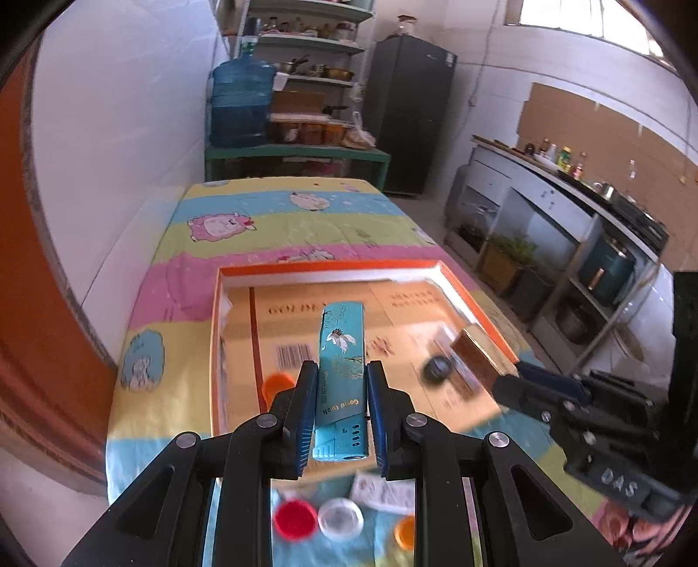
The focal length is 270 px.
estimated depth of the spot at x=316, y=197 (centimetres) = 56.5
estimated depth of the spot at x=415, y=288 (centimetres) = 35.7
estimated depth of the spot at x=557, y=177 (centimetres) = 81.4
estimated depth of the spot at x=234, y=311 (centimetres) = 27.4
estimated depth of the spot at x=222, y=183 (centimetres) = 58.2
